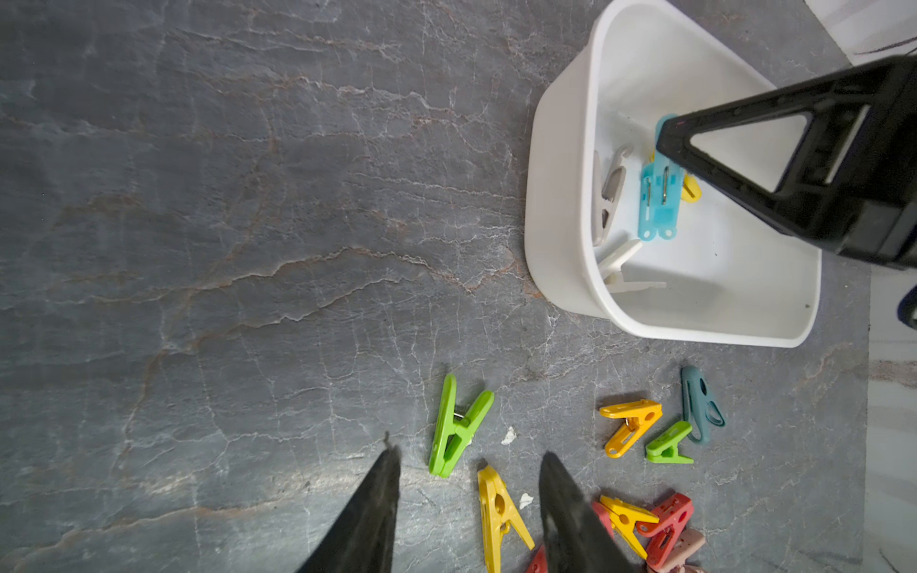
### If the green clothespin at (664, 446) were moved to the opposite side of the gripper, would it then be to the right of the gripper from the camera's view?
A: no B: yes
A

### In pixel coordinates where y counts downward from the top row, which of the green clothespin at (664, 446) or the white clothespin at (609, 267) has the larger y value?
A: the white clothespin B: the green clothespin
B

